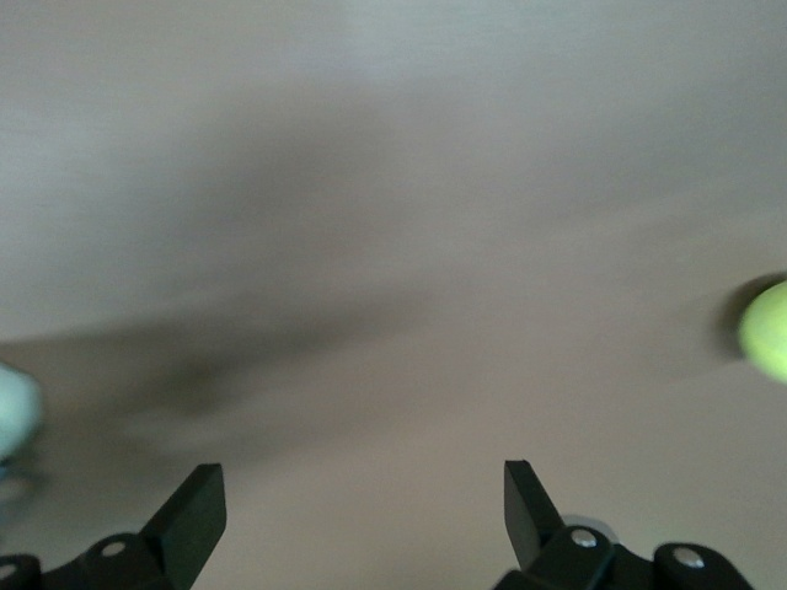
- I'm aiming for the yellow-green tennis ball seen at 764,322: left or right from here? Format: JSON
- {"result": "right"}
